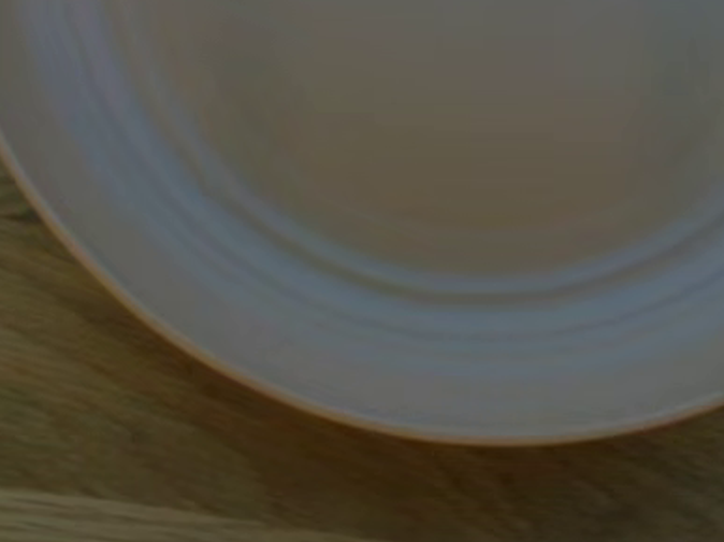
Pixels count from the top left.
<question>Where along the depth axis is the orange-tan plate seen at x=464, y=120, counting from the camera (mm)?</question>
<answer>about 215 mm</answer>
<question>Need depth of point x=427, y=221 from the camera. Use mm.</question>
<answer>about 213 mm</answer>
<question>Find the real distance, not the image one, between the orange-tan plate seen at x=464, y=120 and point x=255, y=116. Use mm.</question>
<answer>about 40 mm</answer>
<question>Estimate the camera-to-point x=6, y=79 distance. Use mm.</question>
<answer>about 197 mm</answer>
